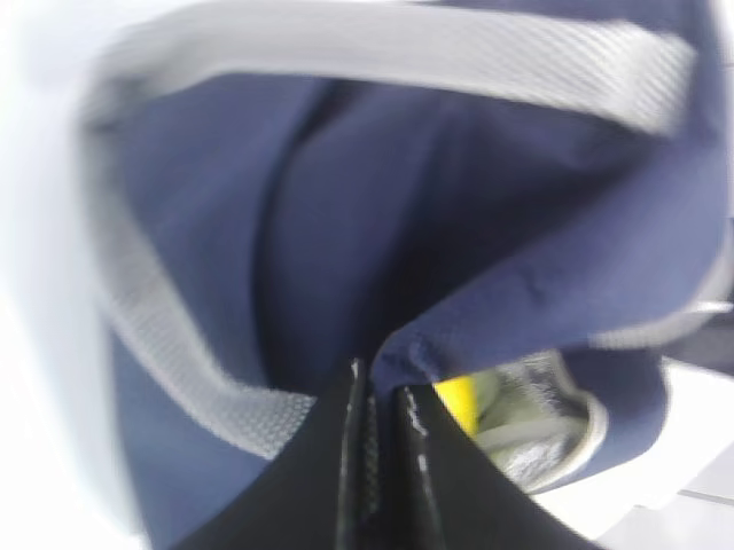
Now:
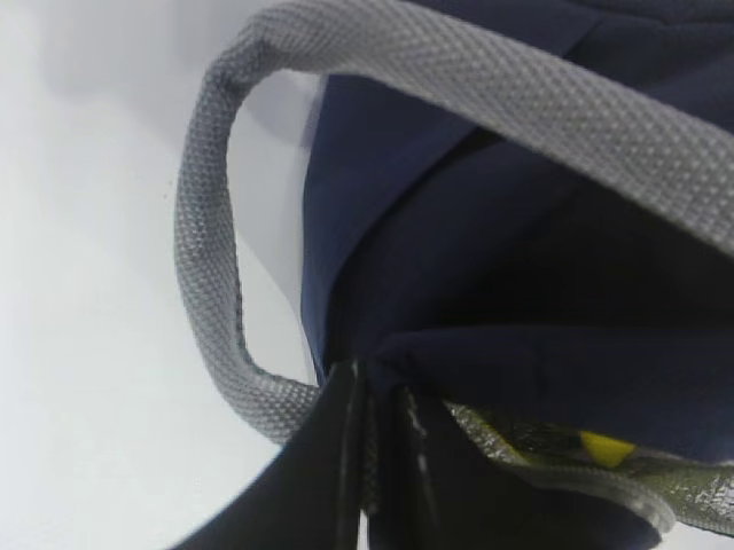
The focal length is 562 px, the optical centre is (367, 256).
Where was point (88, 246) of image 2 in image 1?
out of view
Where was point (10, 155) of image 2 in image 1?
out of view
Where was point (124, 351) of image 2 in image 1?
out of view
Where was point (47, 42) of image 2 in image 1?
out of view
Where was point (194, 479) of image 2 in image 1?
out of view
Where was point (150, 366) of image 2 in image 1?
out of view
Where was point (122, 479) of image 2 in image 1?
out of view
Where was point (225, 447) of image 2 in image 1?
out of view
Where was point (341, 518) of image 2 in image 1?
on the gripper
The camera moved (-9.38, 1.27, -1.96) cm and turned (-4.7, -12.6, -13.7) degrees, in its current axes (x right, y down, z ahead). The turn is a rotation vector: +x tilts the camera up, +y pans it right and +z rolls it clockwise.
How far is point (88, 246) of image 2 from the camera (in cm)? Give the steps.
Same point in image 1: out of view, so can't triangulate
Depth ≈ 20.5 cm
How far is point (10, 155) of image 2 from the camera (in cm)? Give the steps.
Same point in image 1: out of view, so can't triangulate
Depth ≈ 18.9 cm
